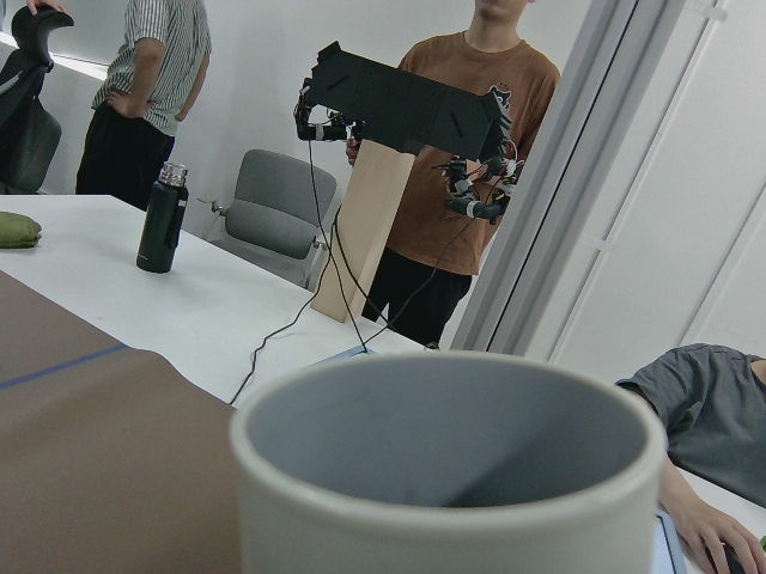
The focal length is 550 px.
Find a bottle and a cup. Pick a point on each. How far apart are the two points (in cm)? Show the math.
Bottle: at (169, 197), depth ≈ 110.2 cm
Cup: at (461, 460), depth ≈ 15.4 cm
Gap in the image plane ≈ 50.2 cm
Depth gap = 110.2 − 15.4 = 94.8 cm
Distance = √(gap in the image plane² + depth gap²) = √(50.2² + 94.8²) = 107.3 cm
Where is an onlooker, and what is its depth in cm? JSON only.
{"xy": [156, 78], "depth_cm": 192.2}
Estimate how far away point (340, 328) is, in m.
1.205
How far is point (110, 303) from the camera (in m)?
0.972
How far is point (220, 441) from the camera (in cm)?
56.0
